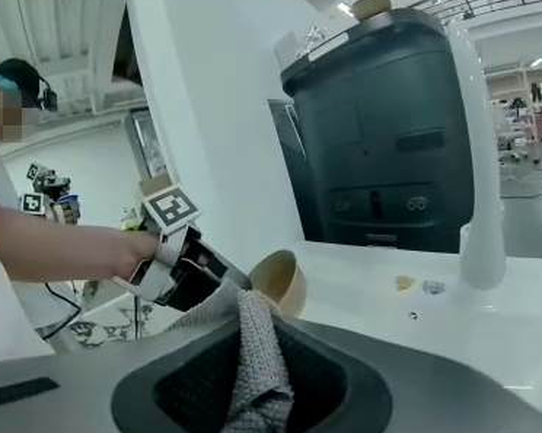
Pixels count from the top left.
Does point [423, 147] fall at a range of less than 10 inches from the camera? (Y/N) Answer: N.
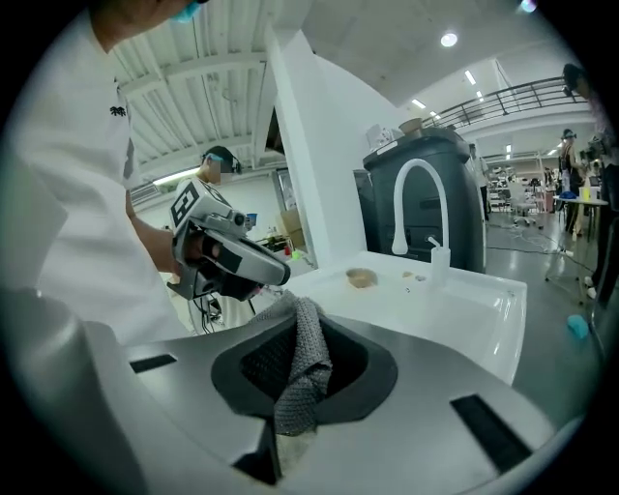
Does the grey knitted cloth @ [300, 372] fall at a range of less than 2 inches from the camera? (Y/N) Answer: N.
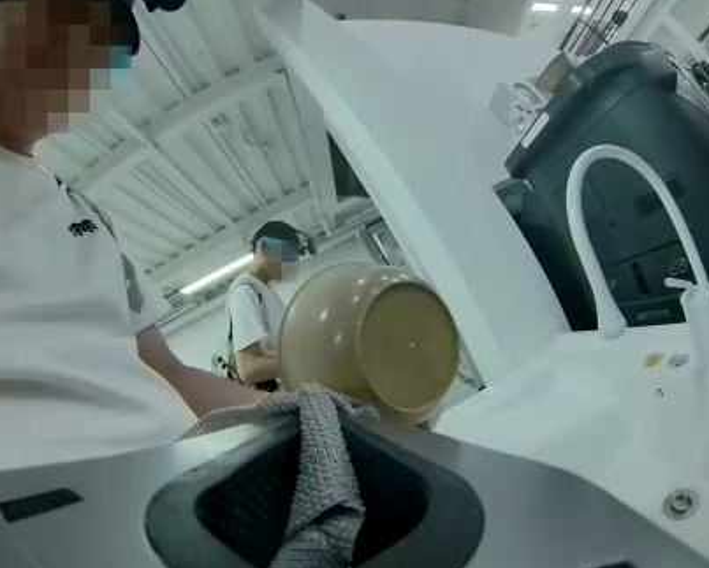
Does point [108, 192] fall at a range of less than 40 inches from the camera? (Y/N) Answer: N.
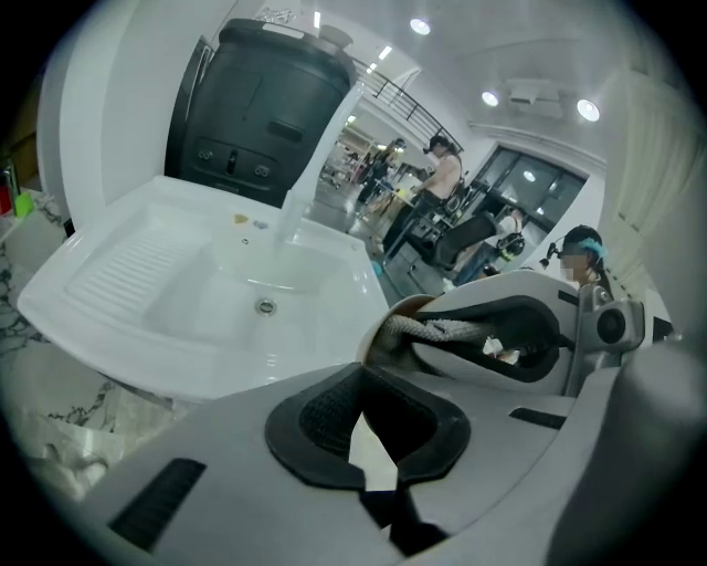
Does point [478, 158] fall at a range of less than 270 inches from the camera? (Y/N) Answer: Y.
